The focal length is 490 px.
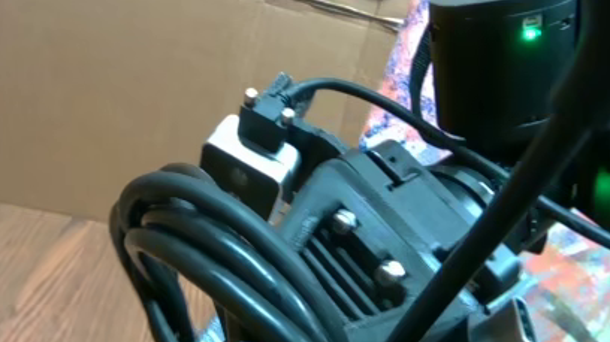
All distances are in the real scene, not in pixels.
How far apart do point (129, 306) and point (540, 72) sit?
1.964 feet

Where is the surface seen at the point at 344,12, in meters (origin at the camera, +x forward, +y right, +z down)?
(0.753, 0.058, -0.239)

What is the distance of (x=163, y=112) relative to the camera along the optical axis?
0.764 m

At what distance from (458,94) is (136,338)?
533 mm

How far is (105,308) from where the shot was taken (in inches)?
24.70

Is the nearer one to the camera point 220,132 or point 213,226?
point 213,226

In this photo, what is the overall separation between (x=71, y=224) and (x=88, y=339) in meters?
0.282

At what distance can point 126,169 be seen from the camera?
2.596 feet

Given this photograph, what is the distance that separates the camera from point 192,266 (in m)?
0.079

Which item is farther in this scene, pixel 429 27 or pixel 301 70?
pixel 301 70

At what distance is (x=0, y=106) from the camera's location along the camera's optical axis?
724 millimetres

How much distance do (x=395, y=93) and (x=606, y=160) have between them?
2.008ft

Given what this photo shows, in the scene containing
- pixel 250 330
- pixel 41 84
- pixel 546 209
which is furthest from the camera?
pixel 41 84

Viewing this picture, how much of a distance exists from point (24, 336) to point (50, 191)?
312 millimetres

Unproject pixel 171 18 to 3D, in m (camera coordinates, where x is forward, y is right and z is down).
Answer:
(0.715, -0.199, -0.226)

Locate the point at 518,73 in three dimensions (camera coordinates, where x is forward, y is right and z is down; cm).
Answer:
(20.4, 8.5, -3.9)

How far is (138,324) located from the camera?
62.0cm

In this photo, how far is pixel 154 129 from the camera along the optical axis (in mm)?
772

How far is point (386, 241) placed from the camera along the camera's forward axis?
0.150 meters

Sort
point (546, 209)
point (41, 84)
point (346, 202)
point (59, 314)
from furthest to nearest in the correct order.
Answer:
1. point (41, 84)
2. point (59, 314)
3. point (546, 209)
4. point (346, 202)

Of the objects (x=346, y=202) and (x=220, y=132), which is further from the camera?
(x=220, y=132)

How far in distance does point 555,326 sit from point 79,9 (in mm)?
1113

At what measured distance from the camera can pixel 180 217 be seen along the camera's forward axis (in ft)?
0.273
